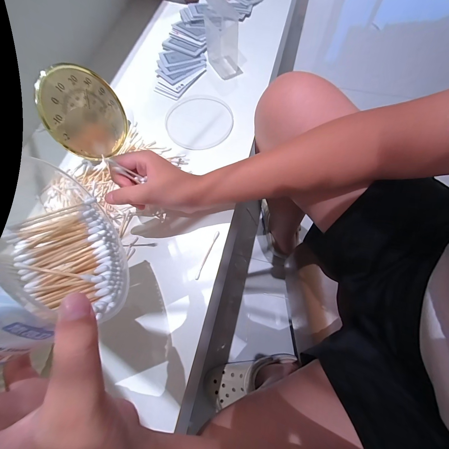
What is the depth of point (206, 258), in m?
0.296
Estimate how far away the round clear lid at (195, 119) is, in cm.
39.0
